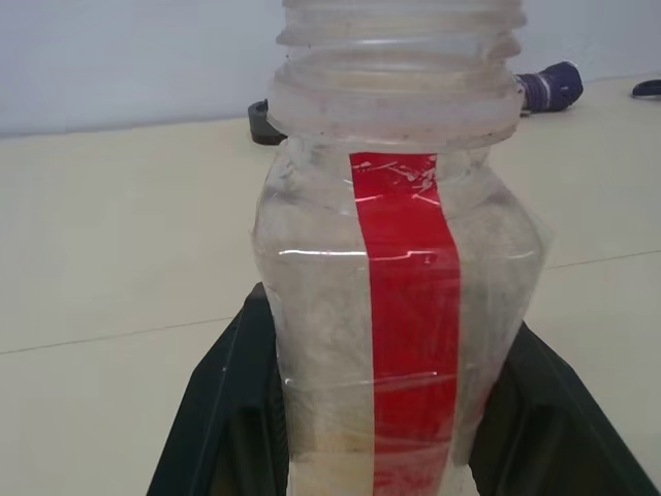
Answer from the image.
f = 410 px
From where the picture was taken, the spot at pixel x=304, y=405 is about 0.066 meters away.
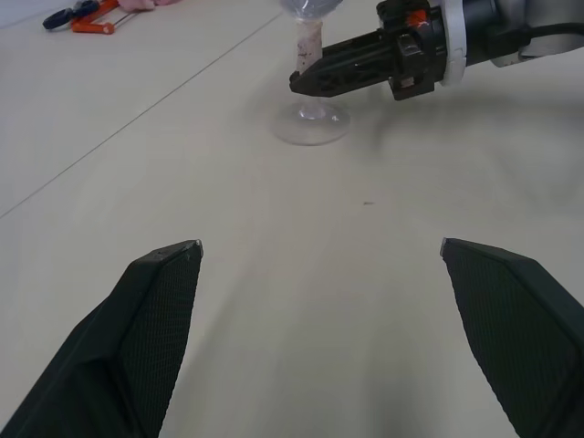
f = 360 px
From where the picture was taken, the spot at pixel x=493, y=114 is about 0.292 meters away.
